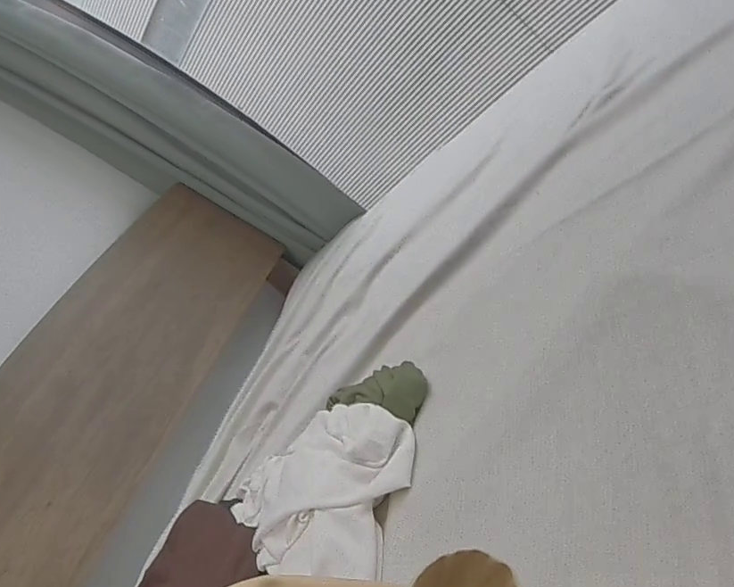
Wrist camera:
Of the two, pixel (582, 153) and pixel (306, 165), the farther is pixel (306, 165).
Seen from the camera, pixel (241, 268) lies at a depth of 1301 mm.
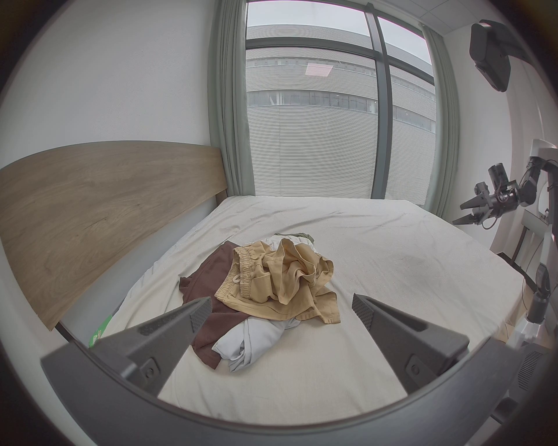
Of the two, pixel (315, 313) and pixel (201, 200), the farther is pixel (201, 200).
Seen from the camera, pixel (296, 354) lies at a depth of 250 mm.
